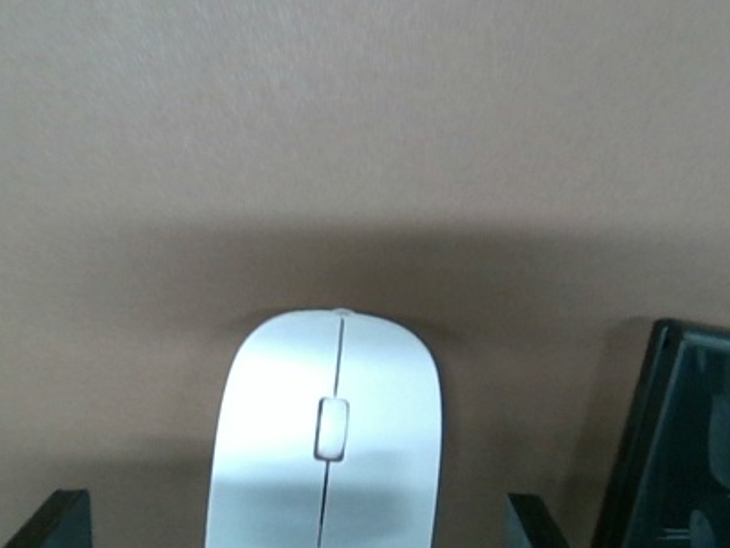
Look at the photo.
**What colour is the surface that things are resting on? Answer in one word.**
Brown

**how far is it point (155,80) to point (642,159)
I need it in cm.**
roughly 12.7 centimeters

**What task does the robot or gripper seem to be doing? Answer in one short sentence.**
It seems to be reaching for a computer mouse.

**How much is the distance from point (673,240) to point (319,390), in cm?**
roughly 10.2 centimeters

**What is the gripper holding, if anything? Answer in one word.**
Nothing

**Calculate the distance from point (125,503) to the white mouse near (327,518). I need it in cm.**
roughly 6.1 centimeters

